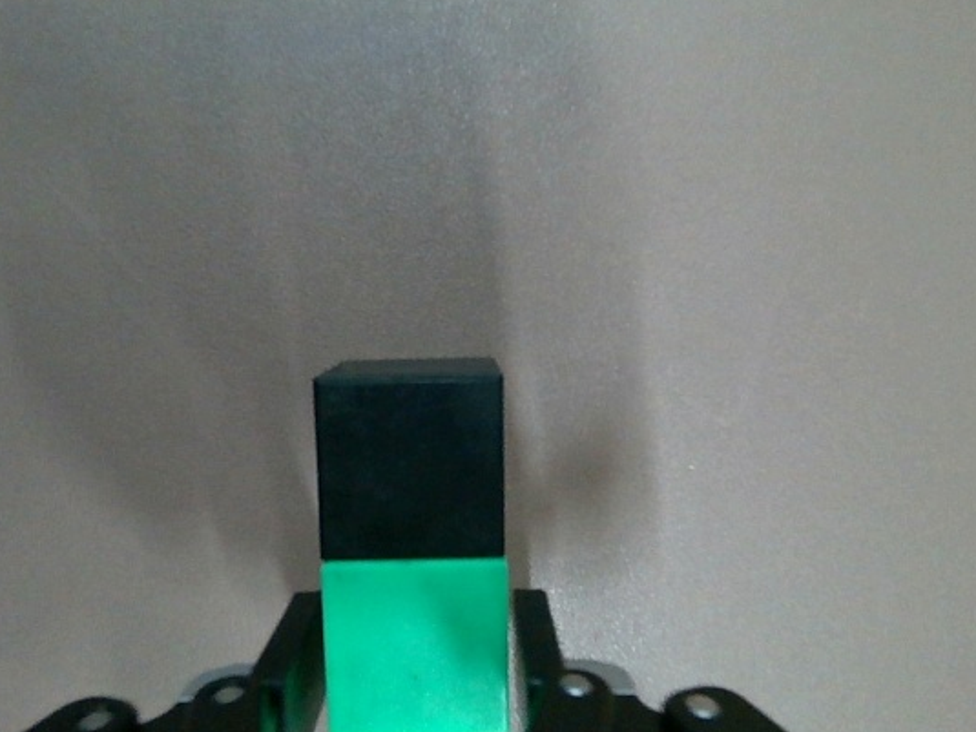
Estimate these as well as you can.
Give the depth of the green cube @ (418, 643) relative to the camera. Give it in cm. It's about 13.1cm away.
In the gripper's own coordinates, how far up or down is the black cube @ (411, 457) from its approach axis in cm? That's 4.8cm up, gripper frame.
